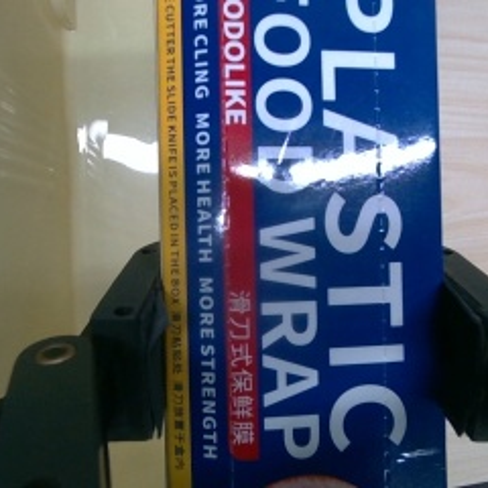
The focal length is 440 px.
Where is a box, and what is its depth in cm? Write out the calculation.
Pixel: (299, 133)
Edges: (162, 244), (439, 241)
Size in pixels = sqrt((439 - 162)^2 + (244 - 241)^2) = 277 px
True size ≈ 5.4 cm
Distance from the camera = focal length * true size / size in pixels = 440 * 5.4 / 277 = 8.6 cm
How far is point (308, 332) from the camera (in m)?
0.083
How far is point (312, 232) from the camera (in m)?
0.084
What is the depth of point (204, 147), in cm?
8.3
